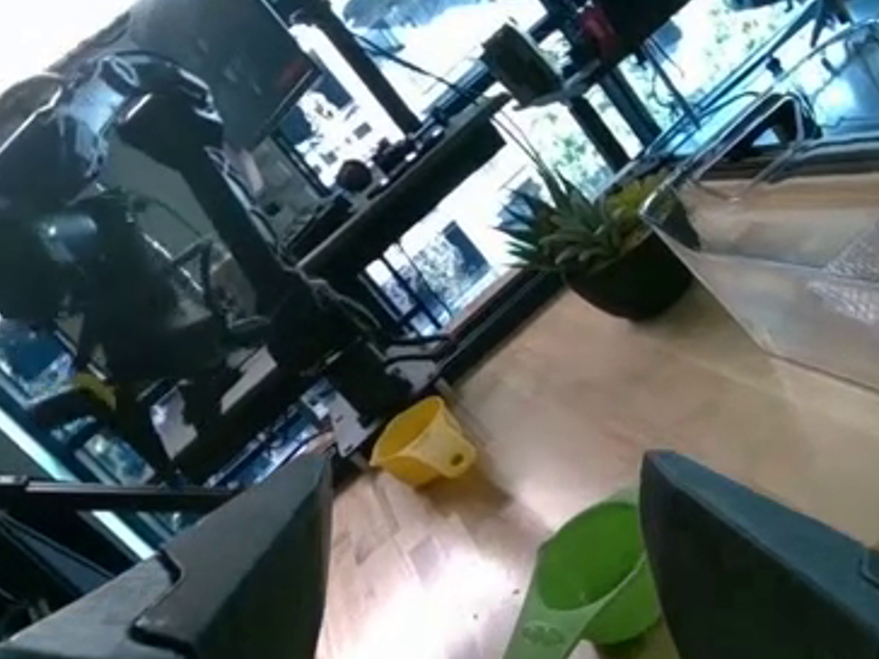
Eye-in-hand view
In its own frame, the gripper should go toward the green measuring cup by 7 cm to the right and 16 cm down.
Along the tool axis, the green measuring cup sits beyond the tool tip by 17 cm.
